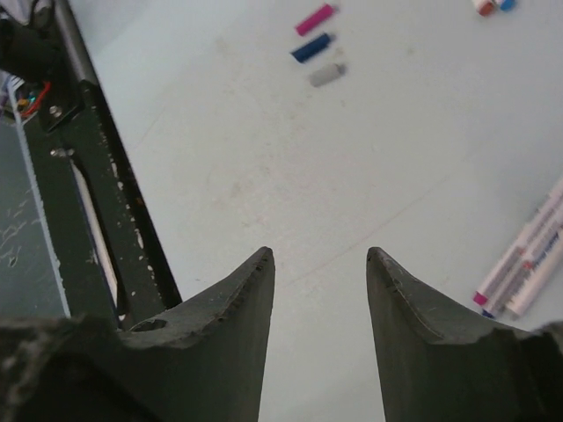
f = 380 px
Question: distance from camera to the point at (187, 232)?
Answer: about 41.2 cm

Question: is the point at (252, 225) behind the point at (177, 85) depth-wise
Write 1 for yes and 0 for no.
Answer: 0

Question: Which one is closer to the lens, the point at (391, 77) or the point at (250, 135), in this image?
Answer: the point at (391, 77)

